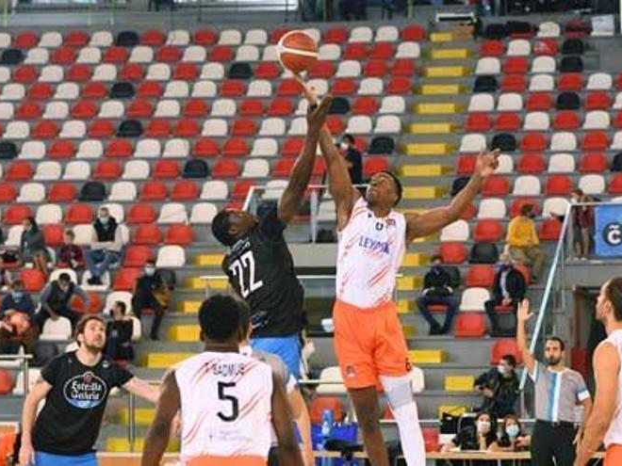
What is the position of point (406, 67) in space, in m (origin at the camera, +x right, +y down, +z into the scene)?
(1.76, -3.06, 34.10)

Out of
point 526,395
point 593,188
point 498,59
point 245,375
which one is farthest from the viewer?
point 498,59

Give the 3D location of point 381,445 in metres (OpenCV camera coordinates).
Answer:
(0.49, 1.49, 12.92)

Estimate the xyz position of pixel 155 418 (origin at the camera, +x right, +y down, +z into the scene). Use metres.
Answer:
(-0.80, 0.96, 9.54)

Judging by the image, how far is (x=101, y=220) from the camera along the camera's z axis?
93.8ft

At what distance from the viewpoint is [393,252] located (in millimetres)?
12908

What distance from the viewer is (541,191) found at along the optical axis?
29111 mm

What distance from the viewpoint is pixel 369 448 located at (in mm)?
12918

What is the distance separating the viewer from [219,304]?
939cm

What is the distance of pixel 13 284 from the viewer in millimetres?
27436

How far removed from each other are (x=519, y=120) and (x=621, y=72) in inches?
106

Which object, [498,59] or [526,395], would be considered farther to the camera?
[498,59]

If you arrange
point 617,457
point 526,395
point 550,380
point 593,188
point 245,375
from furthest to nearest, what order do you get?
1. point 593,188
2. point 526,395
3. point 550,380
4. point 617,457
5. point 245,375

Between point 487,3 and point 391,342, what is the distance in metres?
24.7

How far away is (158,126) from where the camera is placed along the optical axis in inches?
1300

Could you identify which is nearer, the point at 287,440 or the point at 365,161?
the point at 287,440

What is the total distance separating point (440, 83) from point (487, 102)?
171 centimetres

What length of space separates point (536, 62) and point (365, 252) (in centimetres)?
2112

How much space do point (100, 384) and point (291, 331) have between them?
1.98 metres

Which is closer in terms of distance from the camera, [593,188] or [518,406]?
[518,406]

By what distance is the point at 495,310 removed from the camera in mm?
25687

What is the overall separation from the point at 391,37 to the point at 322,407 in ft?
43.6

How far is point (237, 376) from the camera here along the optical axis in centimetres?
948
